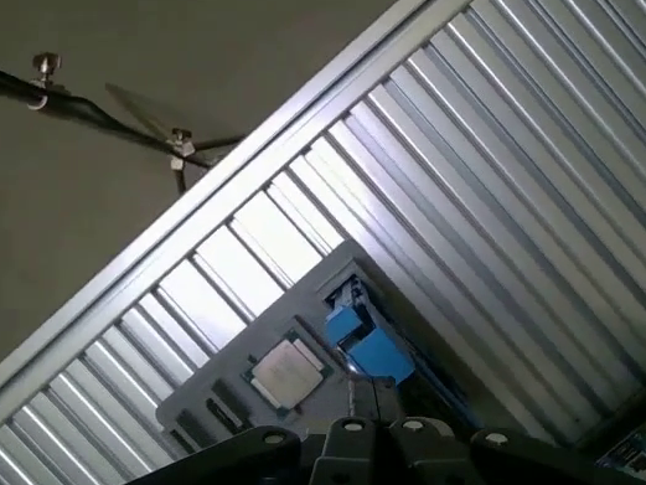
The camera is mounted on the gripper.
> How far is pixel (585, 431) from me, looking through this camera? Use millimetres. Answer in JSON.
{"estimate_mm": 374}
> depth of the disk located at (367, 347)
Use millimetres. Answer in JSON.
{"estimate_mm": 219}
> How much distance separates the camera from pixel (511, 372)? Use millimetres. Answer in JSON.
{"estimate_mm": 374}
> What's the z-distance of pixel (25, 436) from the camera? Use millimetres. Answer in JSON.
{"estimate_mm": 391}
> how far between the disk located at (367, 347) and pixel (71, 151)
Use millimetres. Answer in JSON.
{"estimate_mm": 1178}
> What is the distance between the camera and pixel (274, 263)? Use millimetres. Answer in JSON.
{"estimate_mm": 377}
